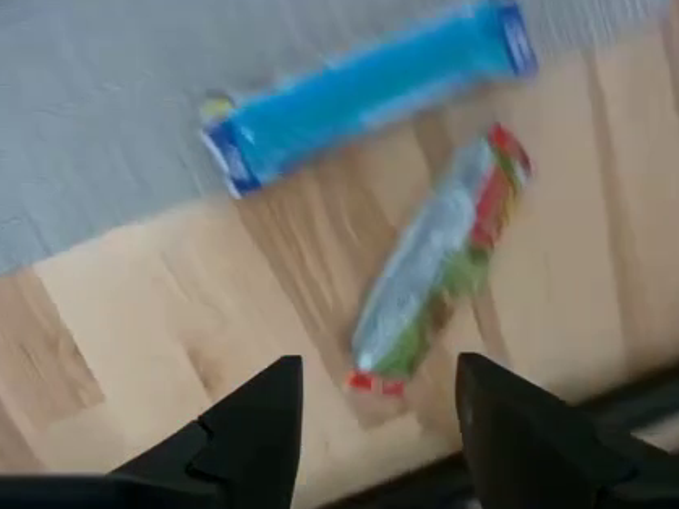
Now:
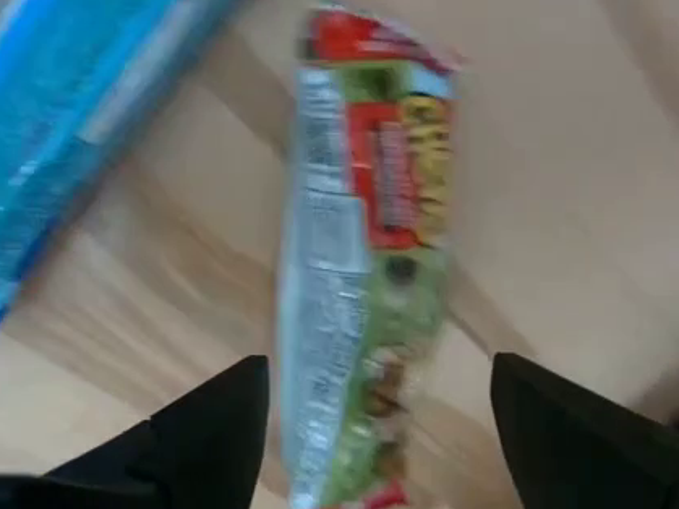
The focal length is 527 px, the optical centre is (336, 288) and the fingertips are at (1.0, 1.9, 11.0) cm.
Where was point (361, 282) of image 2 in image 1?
[452, 254]
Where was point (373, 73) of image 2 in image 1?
[507, 160]
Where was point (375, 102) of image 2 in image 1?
[501, 173]
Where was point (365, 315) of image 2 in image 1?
[444, 273]
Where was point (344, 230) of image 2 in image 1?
[458, 223]
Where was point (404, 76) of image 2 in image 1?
[517, 167]
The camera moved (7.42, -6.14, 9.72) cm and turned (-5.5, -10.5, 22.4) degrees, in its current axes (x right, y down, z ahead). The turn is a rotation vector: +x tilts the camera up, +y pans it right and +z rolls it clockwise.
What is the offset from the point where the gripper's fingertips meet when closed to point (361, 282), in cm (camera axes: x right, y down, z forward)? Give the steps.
Match in image 1: (452, 254)
Lens distortion: small
Without the rotation = (452, 254) rotated by (5.5, 10.5, -22.4) degrees = (525, 136)
Parallax in x = 525 - 361 = 164 px
Pixels from centre = 525 - 336 = 189 px
Depth = (focal length * move right - pixels from centre * move ahead) / parallax = (527 * 7.42 - 189 * 9.72) / 164 = (3910.34 - 1837.08) / 164 = 2073.26 / 164 = 12.6 cm
Right of the camera = (x - centre x) * depth / focal length = (361 - 336) * 12.6 / 527 = 0.6 cm
Down from the camera = (y - centre y) * depth / focal length = (282 - 288) * 12.6 / 527 = -0.1 cm
Offset = (right, down, depth) - fingertips = (0.6, -0.1, 12.6) - (1.0, 1.9, 11.0) = (-0.4, -2.0, 1.6) cm
Would the fingertips close on that exact spot? no
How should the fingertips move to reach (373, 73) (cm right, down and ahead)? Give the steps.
Match in image 1: (507, 160)
Lens distortion: small
Without the rotation = (507, 160) rotated by (5.5, 10.5, -22.4) degrees = (546, 12)
Parallax in x = 546 - 373 = 173 px
Pixels from centre = 546 - 336 = 210 px
Depth = (focal length * move right - pixels from centre * move ahead) / parallax = (527 * 7.42 - 210 * 9.72) / 173 = (3910.34 - 2041.2) / 173 = 1869.14 / 173 = 10.8 cm
Right of the camera = (x - centre x) * depth / focal length = (373 - 336) * 10.8 / 527 = 0.8 cm
Down from the camera = (y - centre y) * depth / focal length = (73 - 288) * 10.8 / 527 = -4.4 cm
Offset = (right, down, depth) - fingertips = (0.8, -4.4, 10.8) - (1.0, 1.9, 11.0) = (-0.2, -6.3, -0.2) cm
Would the fingertips close on that exact spot? no
